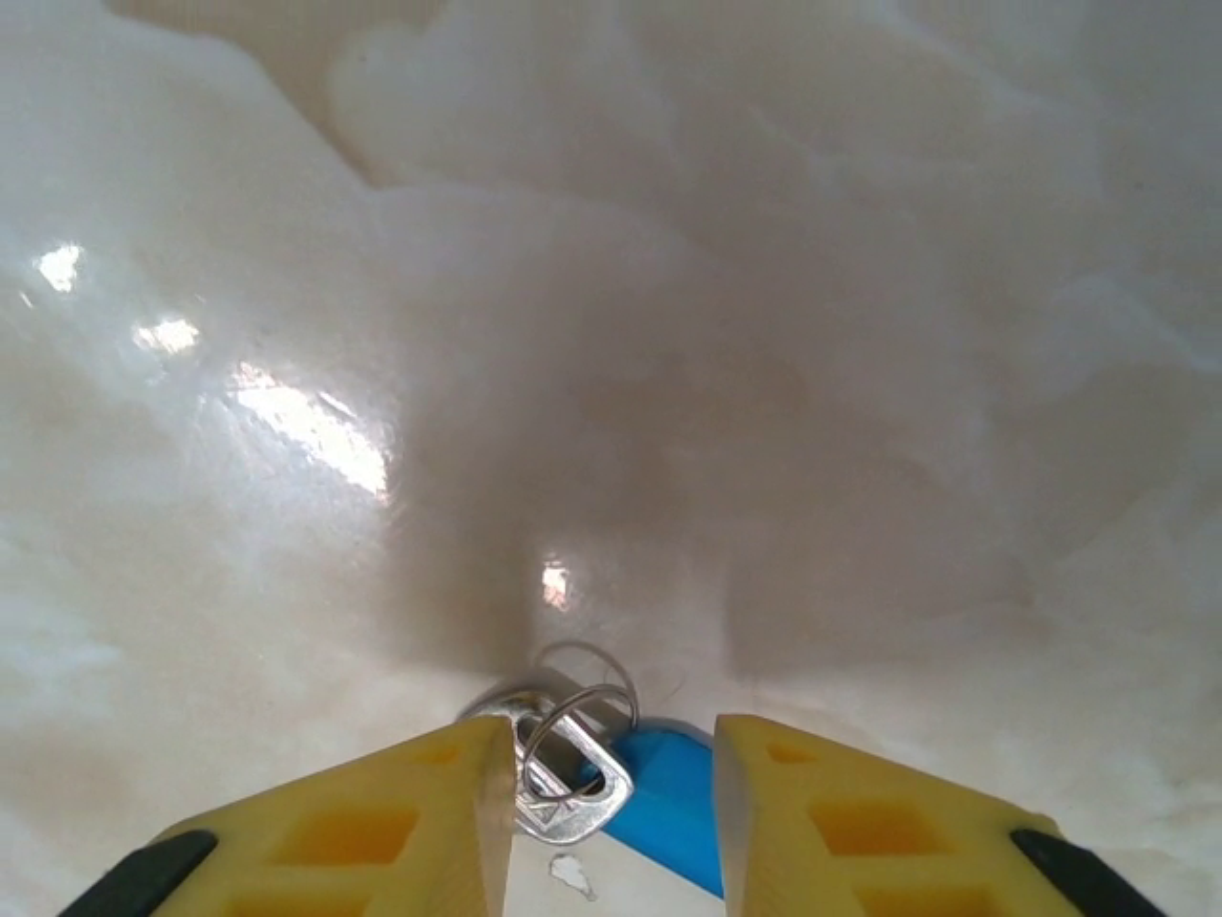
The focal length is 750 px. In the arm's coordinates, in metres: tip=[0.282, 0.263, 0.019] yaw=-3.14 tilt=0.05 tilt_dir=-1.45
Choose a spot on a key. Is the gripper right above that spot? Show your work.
Key: at (659, 791)
Where the gripper would land: (616, 688)
Offset right in the image ≈ 0.006 m
Offset up in the image ≈ -0.014 m
Image right, in the arm's axes = (cos(yaw), sin(yaw)) = (cos(-3.14), sin(-3.14)) = (-1.000, -0.002)
Image up, in the arm's axes = (-sin(yaw), cos(yaw)) = (0.002, -1.000)
Move = offset right × image right + offset up × image up = 0.006 × (-1.000, -0.002) + (-0.014) × (0.002, -1.000) = (-0.006, 0.014) m
Target = tip + move = (0.282, 0.263) + (-0.006, 0.014) = (0.276, 0.277) m
Distance to move = √((-0.006)² + 0.014²) = 0.015 m
Lined up (within 0.02 m)? 0.015 < 0.02, so yes
